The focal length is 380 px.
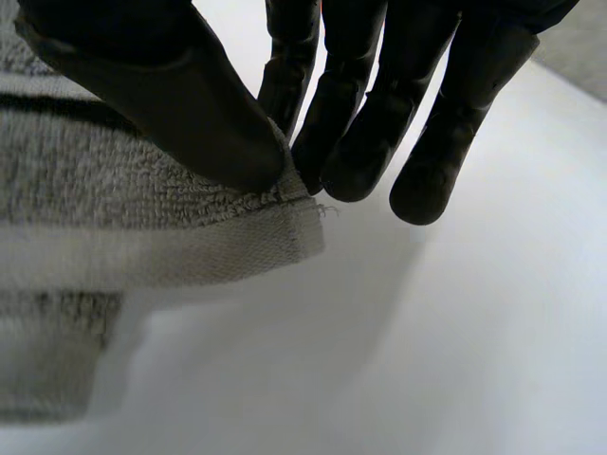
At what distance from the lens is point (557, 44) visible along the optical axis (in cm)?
46.2

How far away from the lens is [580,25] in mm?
440

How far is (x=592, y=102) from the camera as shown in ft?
1.44

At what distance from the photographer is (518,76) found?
41.9cm

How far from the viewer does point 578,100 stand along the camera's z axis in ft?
1.40

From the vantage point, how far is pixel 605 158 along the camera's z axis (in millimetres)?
341

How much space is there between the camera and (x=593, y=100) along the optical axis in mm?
441

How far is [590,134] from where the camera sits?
371 millimetres
